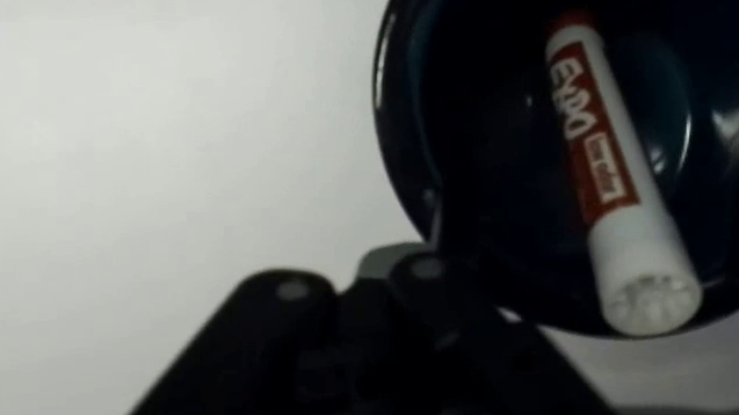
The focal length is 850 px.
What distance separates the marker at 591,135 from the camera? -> About 17.6 cm from the camera.
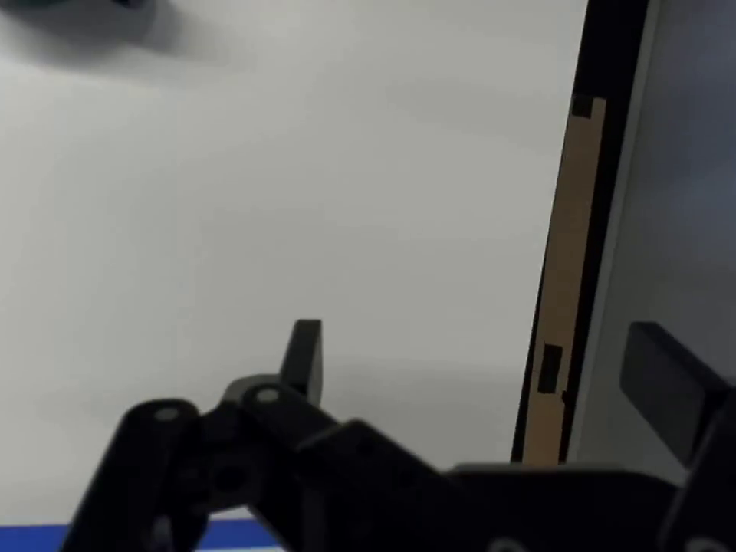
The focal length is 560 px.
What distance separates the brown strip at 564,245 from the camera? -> About 149.4 cm from the camera.
